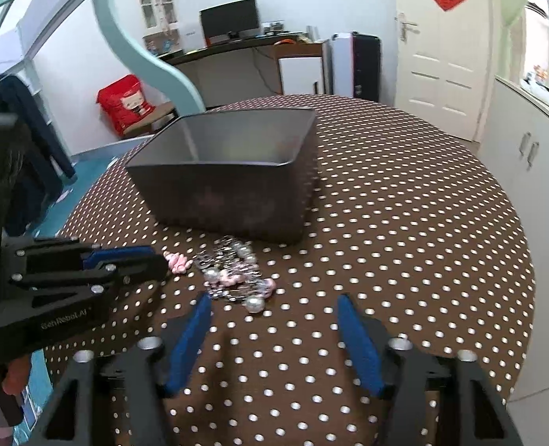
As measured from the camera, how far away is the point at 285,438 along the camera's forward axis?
0.288ft

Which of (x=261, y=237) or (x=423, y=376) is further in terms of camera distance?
(x=261, y=237)

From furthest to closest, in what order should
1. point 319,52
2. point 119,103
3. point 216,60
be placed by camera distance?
point 216,60 > point 119,103 > point 319,52

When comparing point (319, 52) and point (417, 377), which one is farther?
point (319, 52)

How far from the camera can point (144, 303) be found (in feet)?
0.509

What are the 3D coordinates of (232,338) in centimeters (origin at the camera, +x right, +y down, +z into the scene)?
(-2.5, 6.9, 13.3)

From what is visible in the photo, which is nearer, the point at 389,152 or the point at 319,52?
the point at 389,152

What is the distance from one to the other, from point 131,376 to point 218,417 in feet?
0.252

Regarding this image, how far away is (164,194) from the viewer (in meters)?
0.178

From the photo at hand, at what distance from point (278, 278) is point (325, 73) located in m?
1.555

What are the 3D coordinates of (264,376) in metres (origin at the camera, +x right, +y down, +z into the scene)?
(-0.006, 0.084, 0.115)

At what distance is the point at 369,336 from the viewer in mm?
78

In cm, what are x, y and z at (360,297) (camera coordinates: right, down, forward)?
(5.5, 4.7, 14.2)

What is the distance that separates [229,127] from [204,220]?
0.325 feet

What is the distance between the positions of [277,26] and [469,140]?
1.888 m

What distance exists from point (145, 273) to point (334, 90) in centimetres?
171.2

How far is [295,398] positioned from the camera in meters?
0.104

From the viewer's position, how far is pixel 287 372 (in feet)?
0.379

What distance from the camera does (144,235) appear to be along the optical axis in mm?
208

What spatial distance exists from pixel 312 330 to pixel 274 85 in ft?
7.459

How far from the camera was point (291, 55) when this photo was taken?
124.0 cm

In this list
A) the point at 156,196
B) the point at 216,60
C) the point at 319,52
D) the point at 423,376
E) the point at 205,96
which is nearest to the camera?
the point at 423,376

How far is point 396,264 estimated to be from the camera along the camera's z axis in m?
0.153
